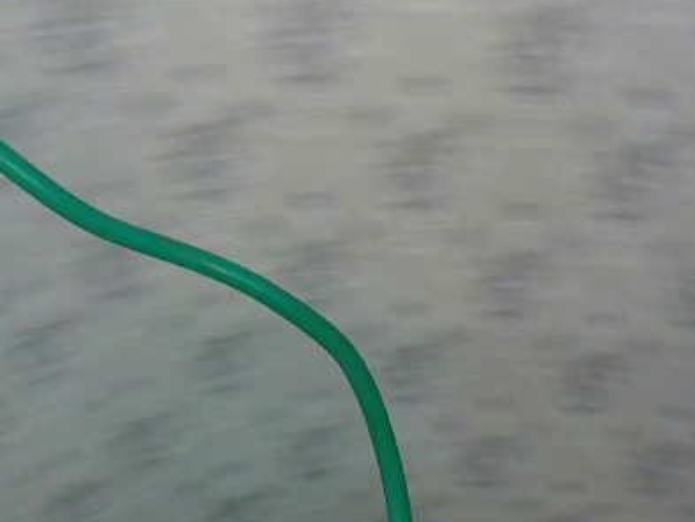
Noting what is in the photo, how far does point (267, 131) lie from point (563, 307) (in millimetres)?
196

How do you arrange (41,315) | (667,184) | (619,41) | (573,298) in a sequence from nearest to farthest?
(619,41) → (667,184) → (573,298) → (41,315)

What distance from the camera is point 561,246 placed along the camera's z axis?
0.386 m

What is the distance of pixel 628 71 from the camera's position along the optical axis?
1.138 ft

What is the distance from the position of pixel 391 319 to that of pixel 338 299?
3.4 centimetres

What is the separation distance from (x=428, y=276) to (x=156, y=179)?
162 millimetres

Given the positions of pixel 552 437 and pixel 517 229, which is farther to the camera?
pixel 552 437

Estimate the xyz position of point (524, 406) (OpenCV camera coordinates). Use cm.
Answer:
(11.3, 9.2, 42.9)

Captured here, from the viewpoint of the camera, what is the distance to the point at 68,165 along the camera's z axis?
1.294 feet

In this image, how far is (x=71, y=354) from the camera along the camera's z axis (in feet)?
1.452

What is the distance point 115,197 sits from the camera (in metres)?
0.399

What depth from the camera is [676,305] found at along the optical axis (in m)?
0.393

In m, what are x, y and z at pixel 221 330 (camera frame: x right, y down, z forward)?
(-0.076, 0.042, 0.426)

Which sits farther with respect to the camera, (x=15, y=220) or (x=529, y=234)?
(x=15, y=220)

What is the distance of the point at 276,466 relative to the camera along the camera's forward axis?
463 millimetres

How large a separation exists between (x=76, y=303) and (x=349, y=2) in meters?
0.238

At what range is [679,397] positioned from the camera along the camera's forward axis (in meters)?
0.417

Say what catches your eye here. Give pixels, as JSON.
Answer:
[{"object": "green cable", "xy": [184, 252]}]
